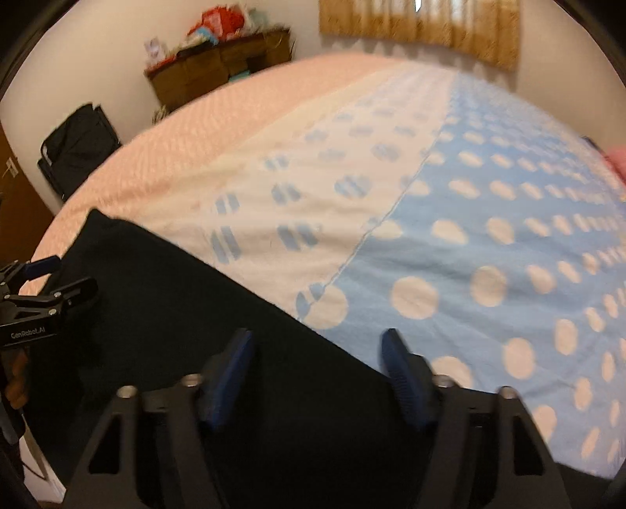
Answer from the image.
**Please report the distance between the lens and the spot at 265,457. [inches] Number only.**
3.6

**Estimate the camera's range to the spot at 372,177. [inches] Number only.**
8.4

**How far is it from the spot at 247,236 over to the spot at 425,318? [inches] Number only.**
5.7

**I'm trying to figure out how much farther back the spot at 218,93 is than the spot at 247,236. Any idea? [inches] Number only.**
12.4

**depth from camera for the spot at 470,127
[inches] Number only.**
11.4

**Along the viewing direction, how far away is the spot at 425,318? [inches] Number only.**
5.3

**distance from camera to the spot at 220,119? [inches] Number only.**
13.9

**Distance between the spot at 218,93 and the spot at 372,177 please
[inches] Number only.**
23.1

